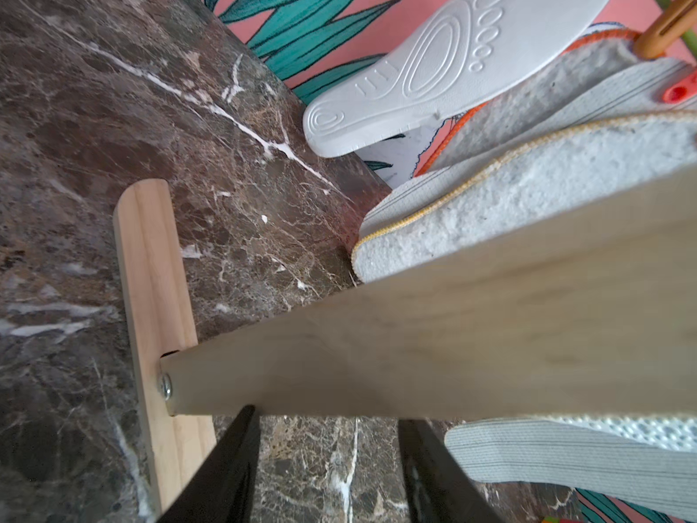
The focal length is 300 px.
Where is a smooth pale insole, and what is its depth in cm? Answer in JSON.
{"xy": [490, 38], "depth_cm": 20.1}
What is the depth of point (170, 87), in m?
0.23
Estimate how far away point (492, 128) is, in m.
0.21
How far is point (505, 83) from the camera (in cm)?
20.1
